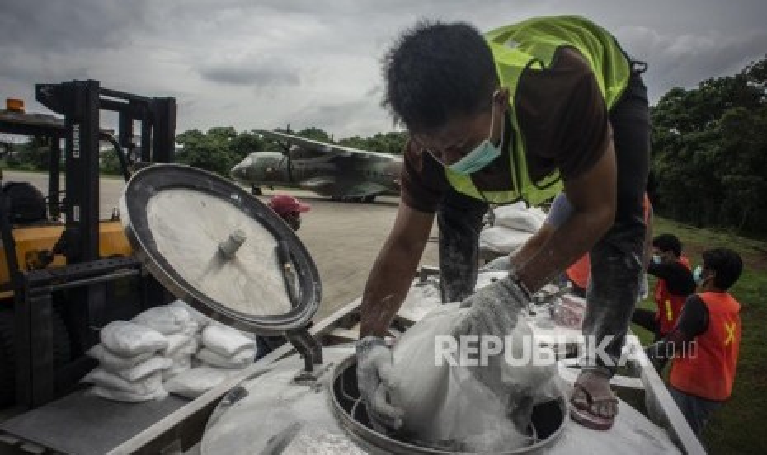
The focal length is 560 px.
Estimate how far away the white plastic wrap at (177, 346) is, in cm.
359.6
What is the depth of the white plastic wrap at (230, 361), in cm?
367.8
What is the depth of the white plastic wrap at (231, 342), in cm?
367.6
